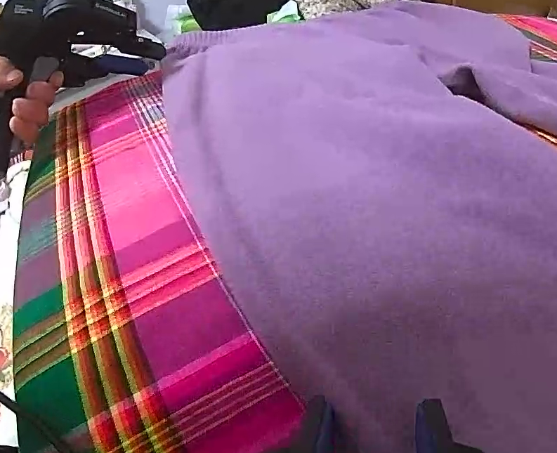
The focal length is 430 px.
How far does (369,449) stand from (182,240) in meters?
0.128

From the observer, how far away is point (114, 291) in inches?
7.15

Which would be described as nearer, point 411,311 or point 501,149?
point 411,311

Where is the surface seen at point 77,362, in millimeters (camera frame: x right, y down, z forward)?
(-83, 50, 155)

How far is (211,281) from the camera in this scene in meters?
0.177

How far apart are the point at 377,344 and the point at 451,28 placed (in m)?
0.355

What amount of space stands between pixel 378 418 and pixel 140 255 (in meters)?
0.132

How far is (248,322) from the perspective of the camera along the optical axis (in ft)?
0.516

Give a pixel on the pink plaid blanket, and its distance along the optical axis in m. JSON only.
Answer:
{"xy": [121, 256], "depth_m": 0.199}

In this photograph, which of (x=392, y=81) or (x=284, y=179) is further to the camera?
(x=392, y=81)

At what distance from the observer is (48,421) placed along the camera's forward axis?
5.35 inches

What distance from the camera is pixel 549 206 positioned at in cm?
16.3

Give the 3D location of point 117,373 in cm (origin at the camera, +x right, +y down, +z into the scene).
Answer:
(-6.3, 5.1, 14.8)

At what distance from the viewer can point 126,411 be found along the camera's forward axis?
5.33 inches

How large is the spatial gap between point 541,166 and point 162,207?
191mm

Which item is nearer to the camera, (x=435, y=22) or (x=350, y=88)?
(x=350, y=88)

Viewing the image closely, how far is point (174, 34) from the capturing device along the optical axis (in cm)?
109.3

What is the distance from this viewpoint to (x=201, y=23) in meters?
1.002
